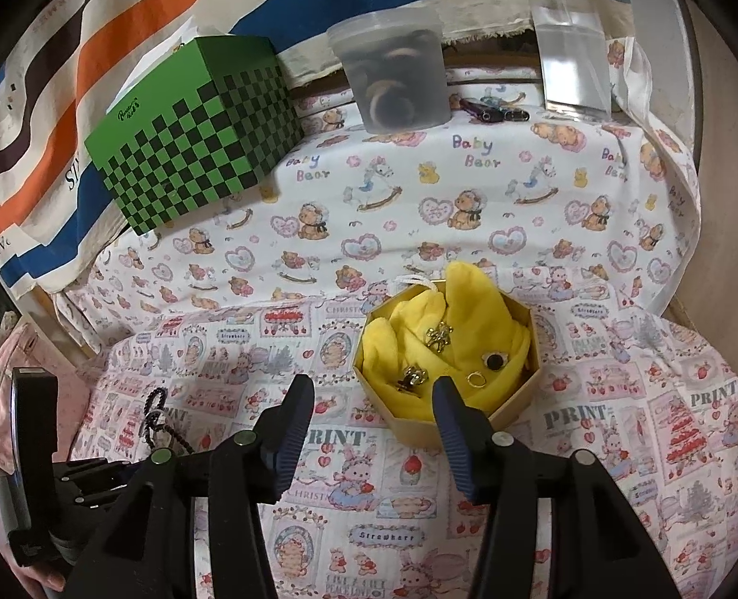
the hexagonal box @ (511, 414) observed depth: 15.2 cm
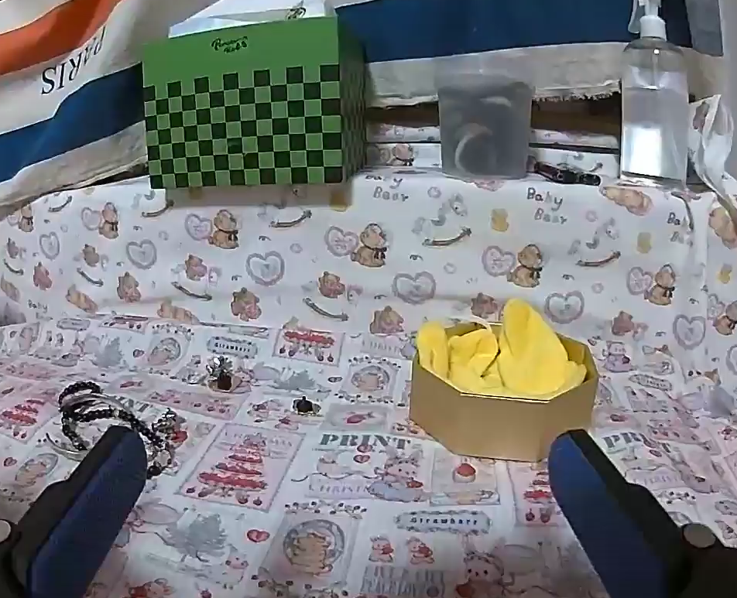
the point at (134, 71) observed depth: 40.0 cm
